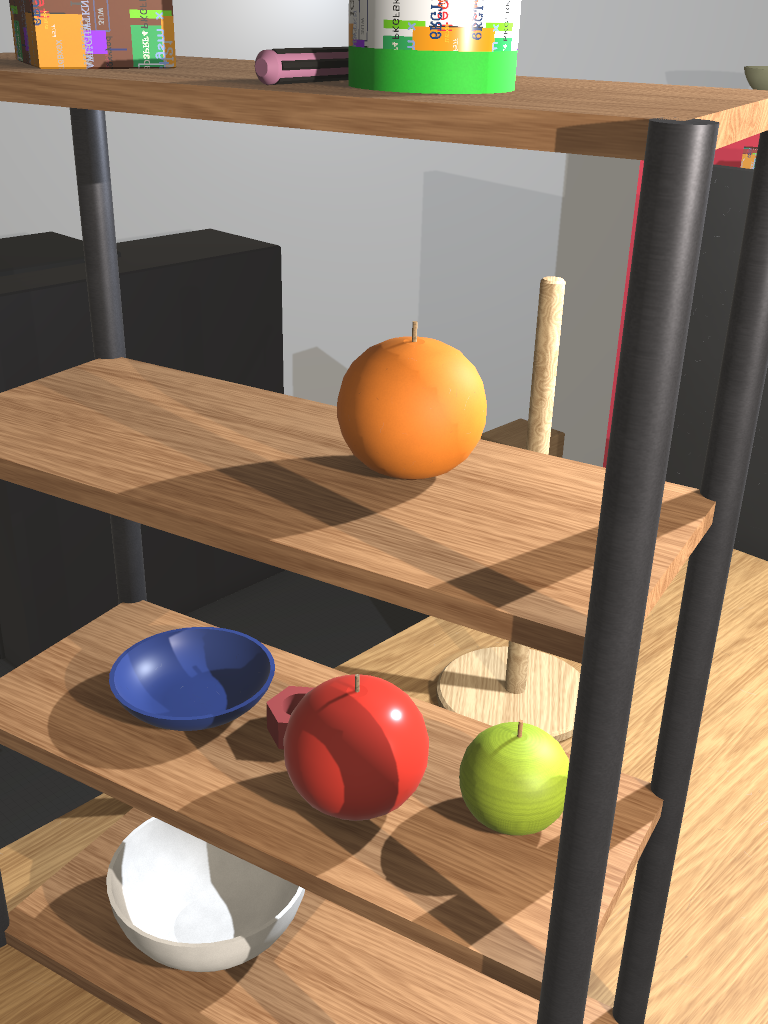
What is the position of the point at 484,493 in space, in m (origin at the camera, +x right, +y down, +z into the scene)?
(0.051, -0.009, 0.538)

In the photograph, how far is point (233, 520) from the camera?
1.651 ft

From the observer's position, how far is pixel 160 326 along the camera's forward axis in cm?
219.3

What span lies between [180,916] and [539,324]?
540mm

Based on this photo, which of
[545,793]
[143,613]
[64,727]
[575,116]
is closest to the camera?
[575,116]

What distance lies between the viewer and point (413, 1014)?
0.71 m

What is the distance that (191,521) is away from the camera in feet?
1.66

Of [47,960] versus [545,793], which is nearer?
[545,793]

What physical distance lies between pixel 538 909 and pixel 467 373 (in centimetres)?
27.5

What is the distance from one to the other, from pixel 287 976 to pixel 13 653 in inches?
67.66

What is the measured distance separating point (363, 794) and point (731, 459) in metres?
0.26

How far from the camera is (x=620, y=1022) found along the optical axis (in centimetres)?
70.3

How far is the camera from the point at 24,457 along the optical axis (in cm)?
56.5

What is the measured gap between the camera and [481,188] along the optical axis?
2879 mm

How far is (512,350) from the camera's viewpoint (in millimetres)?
3102

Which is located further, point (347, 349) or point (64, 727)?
point (347, 349)

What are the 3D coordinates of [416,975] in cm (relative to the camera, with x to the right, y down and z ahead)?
(2.3, 32.2, 73.6)

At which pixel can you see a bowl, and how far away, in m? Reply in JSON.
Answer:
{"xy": [195, 900], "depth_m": 0.787}
